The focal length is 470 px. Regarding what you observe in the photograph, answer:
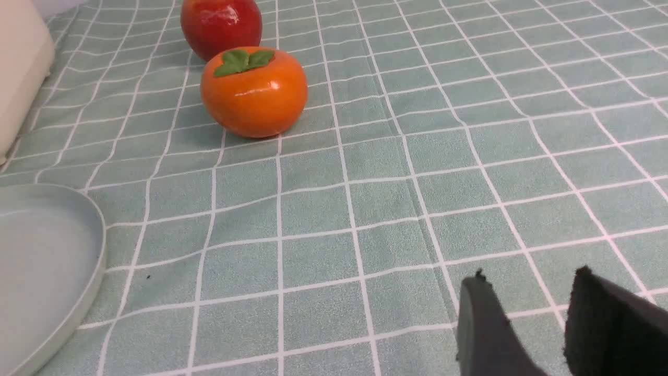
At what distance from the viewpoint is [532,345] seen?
9.00 inches

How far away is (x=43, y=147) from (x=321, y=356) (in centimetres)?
34.1

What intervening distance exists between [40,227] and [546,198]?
0.344m

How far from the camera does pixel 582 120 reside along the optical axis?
0.350 metres

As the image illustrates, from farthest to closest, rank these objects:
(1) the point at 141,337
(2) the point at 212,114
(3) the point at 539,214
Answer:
(2) the point at 212,114, (3) the point at 539,214, (1) the point at 141,337

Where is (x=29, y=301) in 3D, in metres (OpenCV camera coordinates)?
(-0.191, 0.064, 0.288)

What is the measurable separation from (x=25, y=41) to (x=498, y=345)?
0.539m

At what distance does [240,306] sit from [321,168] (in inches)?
4.80

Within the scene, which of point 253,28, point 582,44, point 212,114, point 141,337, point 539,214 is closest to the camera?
point 141,337

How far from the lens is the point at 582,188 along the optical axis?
0.984 ft

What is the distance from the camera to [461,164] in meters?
0.331

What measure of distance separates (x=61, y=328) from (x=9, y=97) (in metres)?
0.261

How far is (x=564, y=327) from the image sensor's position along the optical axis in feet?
0.764

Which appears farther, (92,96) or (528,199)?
(92,96)

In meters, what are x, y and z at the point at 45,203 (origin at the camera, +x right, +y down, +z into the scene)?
(-0.221, 0.005, 0.351)

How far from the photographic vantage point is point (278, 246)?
0.974 feet

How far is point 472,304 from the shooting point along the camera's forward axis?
3.79 inches

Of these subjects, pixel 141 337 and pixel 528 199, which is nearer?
pixel 141 337

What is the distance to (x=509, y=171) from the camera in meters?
0.320

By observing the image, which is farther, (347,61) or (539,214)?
(347,61)

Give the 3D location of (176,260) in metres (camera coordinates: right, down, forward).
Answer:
(-0.106, 0.041, 0.300)

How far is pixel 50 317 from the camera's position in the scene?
27.7 centimetres

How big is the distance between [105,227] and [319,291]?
0.150 meters
